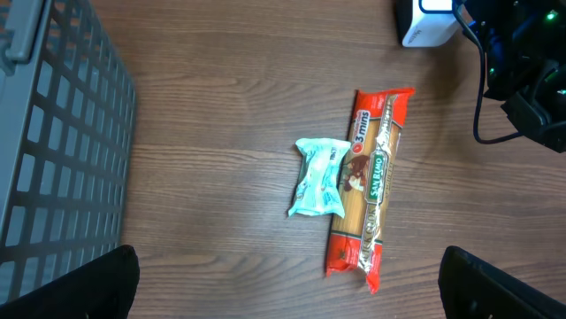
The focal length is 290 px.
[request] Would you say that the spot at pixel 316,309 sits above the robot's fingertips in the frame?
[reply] no
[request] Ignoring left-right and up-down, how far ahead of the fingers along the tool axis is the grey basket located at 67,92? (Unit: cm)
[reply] 18.2
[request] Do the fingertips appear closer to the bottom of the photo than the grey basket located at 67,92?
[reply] yes
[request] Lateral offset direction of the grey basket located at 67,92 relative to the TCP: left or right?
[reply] left
